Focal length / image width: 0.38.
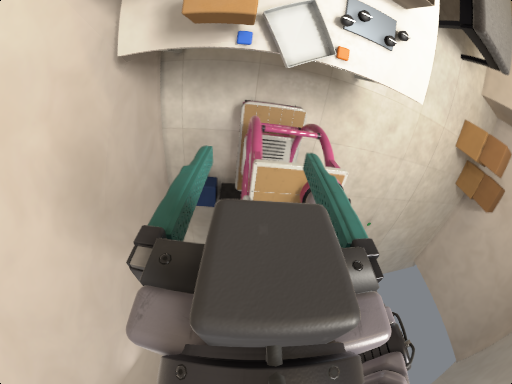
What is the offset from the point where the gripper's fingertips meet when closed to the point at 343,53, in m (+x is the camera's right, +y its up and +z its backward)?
(0.369, 0.558, -0.443)

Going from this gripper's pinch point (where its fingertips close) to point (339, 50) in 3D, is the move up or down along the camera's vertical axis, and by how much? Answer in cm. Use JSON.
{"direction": "up", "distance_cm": 56.5}

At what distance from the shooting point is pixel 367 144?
1.691 meters

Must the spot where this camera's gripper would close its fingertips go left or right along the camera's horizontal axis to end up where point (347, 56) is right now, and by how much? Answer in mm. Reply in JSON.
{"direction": "right", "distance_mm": 389}

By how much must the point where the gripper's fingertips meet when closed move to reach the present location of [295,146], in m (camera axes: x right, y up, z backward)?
(0.289, 0.305, -1.206)

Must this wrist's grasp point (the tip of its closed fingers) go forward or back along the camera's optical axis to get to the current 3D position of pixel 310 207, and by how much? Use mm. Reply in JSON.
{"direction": "back", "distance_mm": 116}

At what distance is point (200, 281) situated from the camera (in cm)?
3.2

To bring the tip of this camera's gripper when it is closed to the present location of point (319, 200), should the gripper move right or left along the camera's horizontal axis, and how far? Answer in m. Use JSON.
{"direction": "right", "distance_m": 0.039}

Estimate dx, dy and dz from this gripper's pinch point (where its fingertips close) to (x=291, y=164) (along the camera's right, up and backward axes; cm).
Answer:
(12.5, 6.8, -51.2)

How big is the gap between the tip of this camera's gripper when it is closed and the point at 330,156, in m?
0.742

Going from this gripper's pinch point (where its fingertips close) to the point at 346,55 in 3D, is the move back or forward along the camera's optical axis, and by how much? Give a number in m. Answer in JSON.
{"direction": "forward", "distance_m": 0.447}

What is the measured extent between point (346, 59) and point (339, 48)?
0.190 feet

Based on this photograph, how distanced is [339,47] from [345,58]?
55 mm

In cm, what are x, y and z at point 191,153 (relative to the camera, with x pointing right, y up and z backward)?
(-59.5, 35.5, -168.1)

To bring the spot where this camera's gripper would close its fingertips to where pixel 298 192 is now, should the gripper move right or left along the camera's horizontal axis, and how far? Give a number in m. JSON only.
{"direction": "right", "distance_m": 0.165}

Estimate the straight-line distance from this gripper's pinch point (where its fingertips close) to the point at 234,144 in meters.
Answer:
1.554

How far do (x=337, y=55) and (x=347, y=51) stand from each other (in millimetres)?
54

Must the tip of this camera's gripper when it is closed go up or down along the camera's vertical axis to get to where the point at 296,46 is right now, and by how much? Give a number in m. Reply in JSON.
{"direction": "up", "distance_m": 0.559}

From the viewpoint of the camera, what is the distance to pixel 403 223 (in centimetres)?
252.3

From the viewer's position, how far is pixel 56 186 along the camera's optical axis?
1.460 feet
